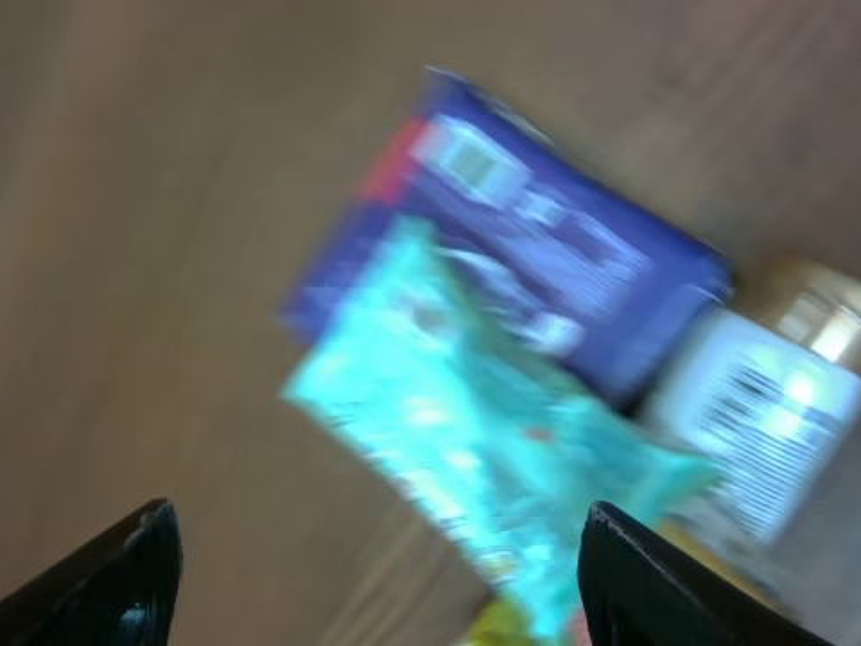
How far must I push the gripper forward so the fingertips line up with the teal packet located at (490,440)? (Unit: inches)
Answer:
about 3.9 inches
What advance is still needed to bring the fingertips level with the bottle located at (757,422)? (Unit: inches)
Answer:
about 3.5 inches
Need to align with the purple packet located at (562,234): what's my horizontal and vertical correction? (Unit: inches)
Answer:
2.5 inches to the right and 0.6 inches up
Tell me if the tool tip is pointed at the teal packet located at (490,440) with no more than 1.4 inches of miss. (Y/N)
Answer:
N
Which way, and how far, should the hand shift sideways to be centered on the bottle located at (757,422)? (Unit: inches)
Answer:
4.9 inches to the right
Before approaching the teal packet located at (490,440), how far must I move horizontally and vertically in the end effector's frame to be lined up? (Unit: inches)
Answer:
1.6 inches to the right and 2.1 inches down
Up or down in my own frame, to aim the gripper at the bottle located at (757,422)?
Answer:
down
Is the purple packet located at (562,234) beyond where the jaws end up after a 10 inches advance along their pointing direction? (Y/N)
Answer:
N
